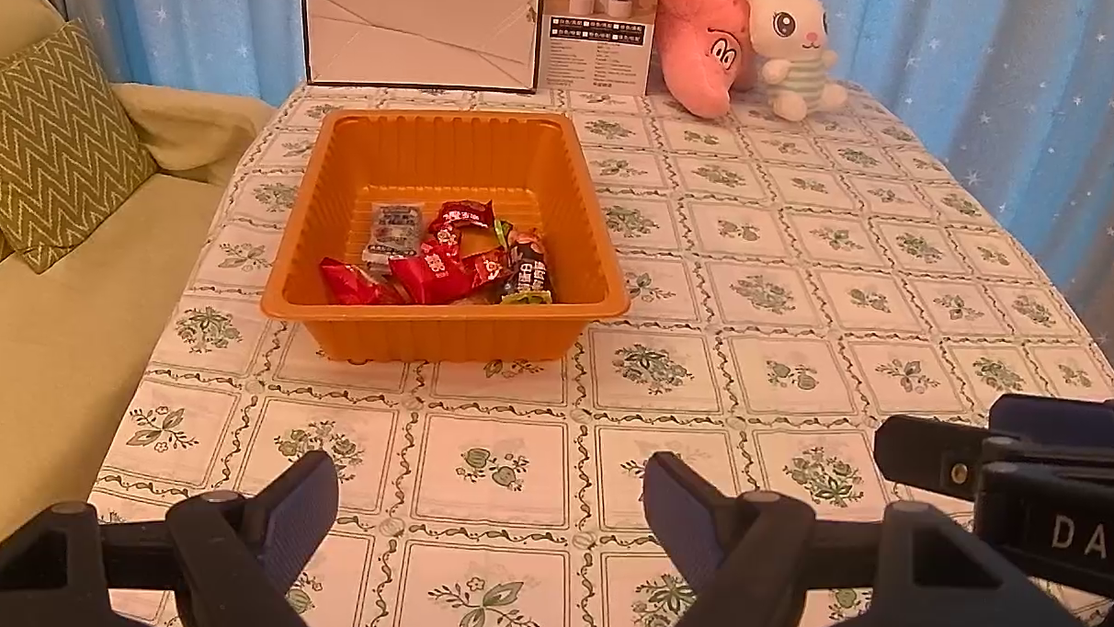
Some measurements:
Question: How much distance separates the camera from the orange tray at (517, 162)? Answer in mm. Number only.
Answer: 599

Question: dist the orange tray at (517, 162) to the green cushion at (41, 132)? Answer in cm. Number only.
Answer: 94.3

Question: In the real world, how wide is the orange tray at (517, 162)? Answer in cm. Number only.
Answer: 21.4

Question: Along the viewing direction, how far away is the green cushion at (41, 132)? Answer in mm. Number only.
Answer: 1015

